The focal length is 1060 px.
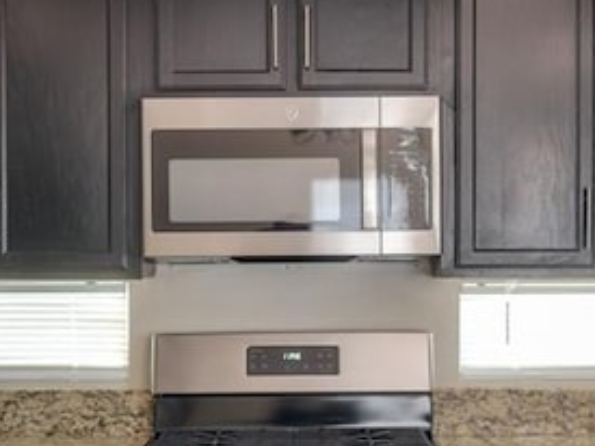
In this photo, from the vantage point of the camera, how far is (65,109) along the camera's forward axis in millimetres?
2898

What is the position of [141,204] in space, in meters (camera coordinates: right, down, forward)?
(-0.42, -0.05, 2.87)

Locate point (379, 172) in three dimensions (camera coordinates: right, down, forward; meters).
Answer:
(0.22, -0.13, 2.85)

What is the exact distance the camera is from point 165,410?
3.11 m

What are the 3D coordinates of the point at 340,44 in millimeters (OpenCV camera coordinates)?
(117, -482, 2924)

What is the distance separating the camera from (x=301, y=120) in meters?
2.86

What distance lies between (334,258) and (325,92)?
45 centimetres

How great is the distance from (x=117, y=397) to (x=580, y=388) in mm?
1382

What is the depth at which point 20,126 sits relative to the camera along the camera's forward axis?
9.49ft

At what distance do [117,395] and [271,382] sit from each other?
46cm

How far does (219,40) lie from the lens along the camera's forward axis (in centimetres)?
292

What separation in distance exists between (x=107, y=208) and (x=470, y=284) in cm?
110

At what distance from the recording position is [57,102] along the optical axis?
2.90 metres

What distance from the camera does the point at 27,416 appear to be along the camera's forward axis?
123 inches

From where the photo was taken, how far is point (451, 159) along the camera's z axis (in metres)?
2.91

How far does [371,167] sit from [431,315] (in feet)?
1.89

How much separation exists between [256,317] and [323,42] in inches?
32.9

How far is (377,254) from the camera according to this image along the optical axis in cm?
284
